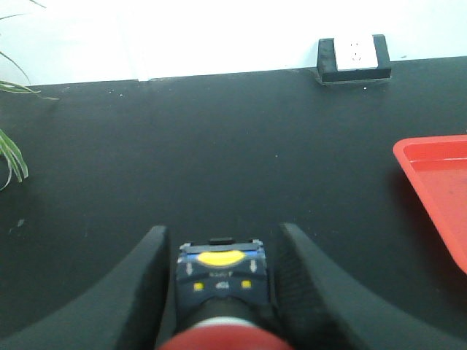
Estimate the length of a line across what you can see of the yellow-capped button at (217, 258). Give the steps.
True span: about 1.4 cm
Endpoints: (198, 259), (244, 257)
Span in the image = sqrt((244 - 198)^2 + (259 - 257)^2) = 46 px
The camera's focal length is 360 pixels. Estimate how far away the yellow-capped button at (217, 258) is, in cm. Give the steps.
Depth = focal length * true span / span in the image = 360 * 1.4 / 46 = 11.0 cm
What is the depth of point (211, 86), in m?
0.854
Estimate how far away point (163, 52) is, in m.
0.881
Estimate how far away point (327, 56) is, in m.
0.815
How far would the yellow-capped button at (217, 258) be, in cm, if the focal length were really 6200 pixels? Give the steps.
Depth = focal length * true span / span in the image = 6200 * 1.4 / 46 = 188.7 cm
